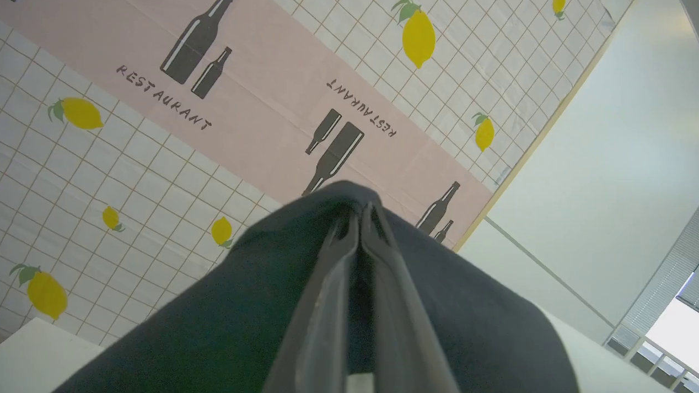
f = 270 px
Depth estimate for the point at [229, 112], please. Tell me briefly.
51.7 cm.
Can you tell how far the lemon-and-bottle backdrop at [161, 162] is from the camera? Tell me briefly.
51.4 cm or so.
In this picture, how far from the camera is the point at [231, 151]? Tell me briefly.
Around 53.3 cm.
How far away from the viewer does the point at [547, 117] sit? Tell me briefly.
Somewhere near 62.2 cm.
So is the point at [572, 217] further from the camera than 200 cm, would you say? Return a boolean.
false
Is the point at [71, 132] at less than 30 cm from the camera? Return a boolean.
false
